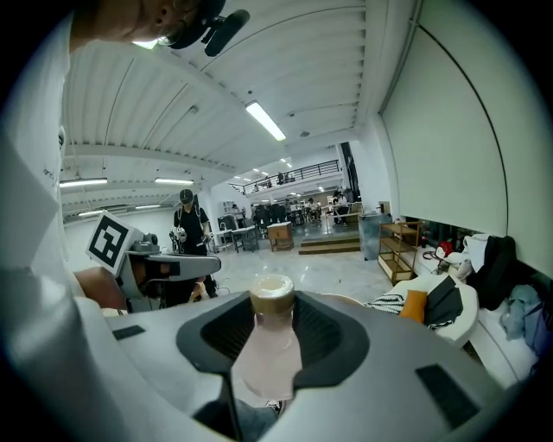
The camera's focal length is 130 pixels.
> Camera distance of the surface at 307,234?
Looks like 3.86 metres.
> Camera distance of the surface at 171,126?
Looks like 1.46 metres.
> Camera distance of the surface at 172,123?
Looks like 1.40 metres.
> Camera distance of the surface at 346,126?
Looks like 2.46 metres.
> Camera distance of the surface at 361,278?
Looks like 1.59 metres.
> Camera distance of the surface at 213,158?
Looks like 3.05 metres.
